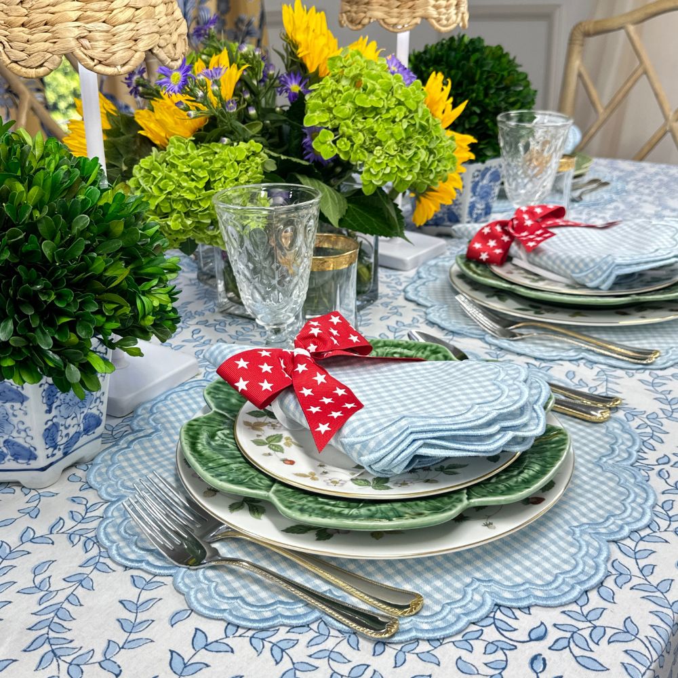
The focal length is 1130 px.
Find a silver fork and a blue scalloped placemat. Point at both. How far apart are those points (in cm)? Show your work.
Silver fork: at (315, 565), depth: about 74.0 cm
Blue scalloped placemat: at (442, 578), depth: about 74.4 cm
Difference in the image plane: about 8.4 cm
Depth difference = 74.4 - 74.0 = 0.4 cm
Distance = sqrt(difference in the image plane^2 + depth difference^2) = sqrt(8.4^2 + 0.4^2) = 8.4 cm
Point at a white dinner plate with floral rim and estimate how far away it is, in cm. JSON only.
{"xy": [374, 541], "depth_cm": 75.1}
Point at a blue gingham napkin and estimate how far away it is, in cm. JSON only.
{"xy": [428, 409], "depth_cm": 80.3}
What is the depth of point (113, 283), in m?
0.816
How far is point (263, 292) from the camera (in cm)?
96.2
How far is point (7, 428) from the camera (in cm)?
82.5
